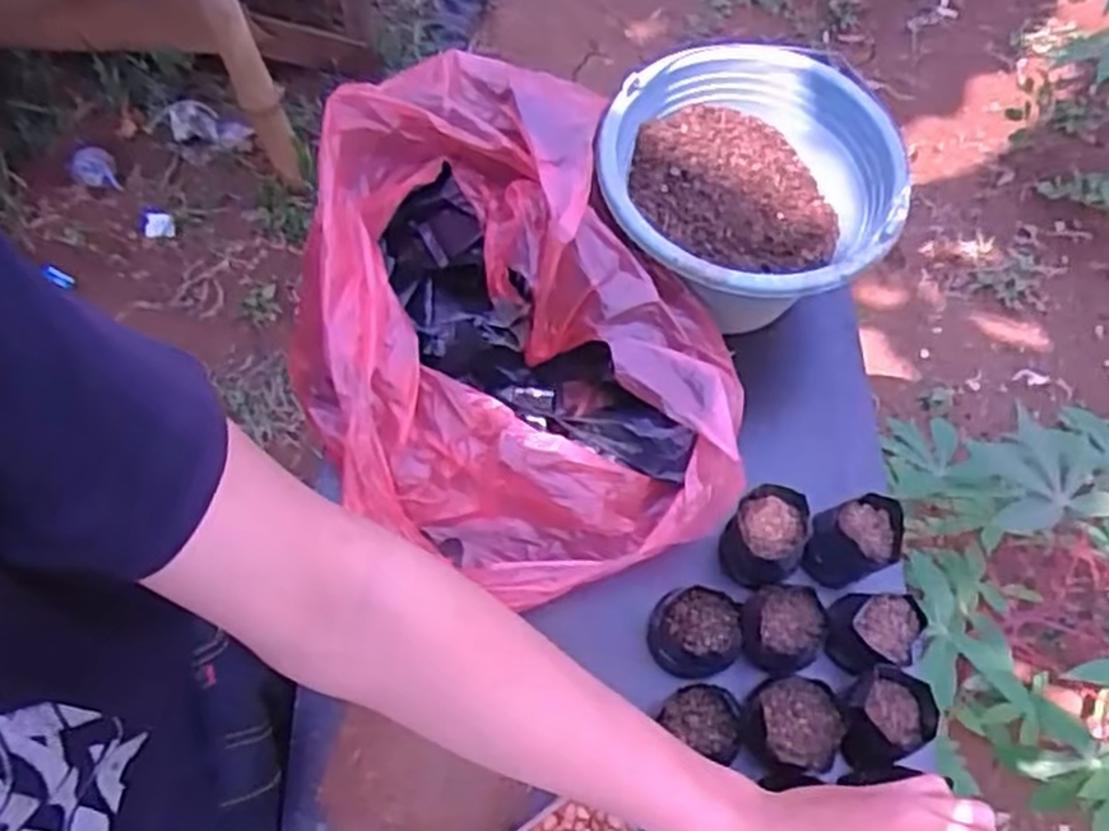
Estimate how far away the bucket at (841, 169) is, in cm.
79.5
